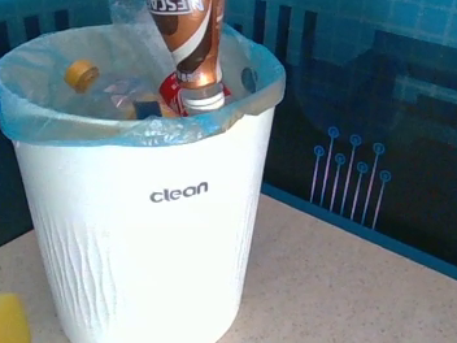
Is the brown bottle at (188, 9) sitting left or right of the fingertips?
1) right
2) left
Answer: 2) left
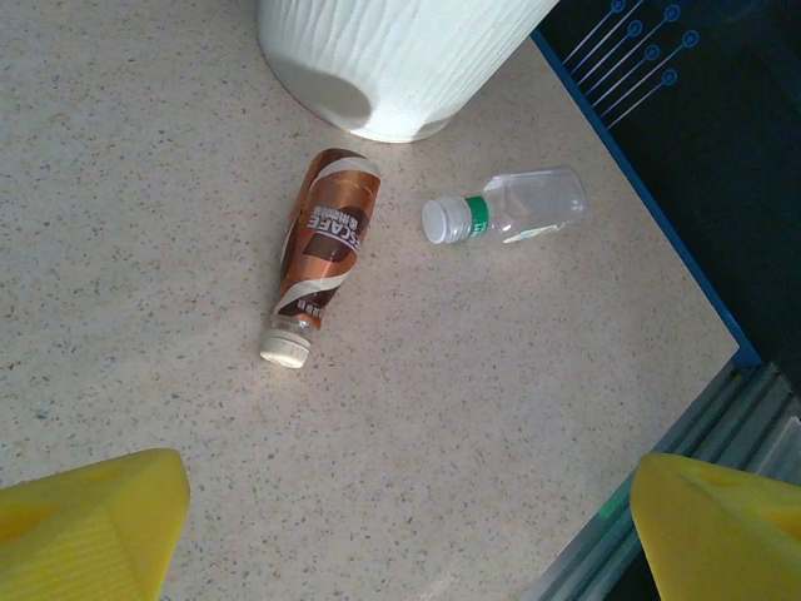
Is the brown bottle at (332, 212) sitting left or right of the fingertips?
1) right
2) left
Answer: 2) left
